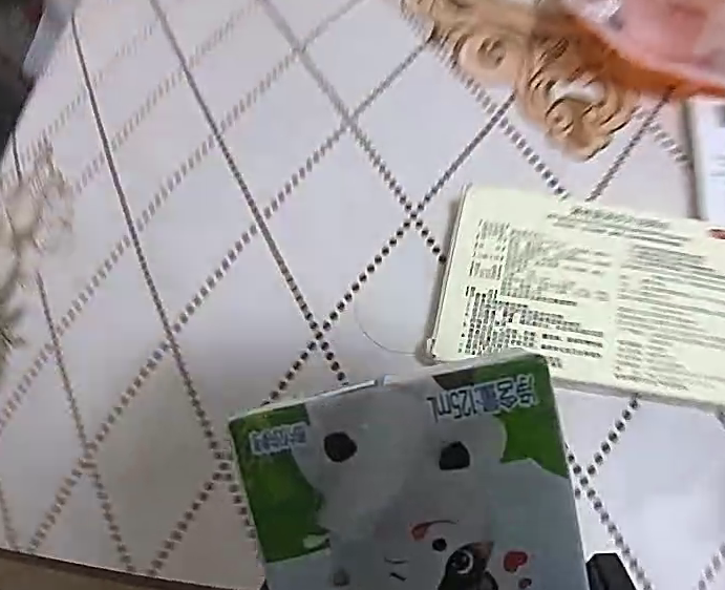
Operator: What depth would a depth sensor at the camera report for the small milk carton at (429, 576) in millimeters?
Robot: Approximately 86 millimetres.
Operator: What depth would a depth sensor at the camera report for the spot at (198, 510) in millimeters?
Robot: Approximately 245 millimetres.
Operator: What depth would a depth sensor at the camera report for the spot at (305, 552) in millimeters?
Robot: Approximately 89 millimetres.
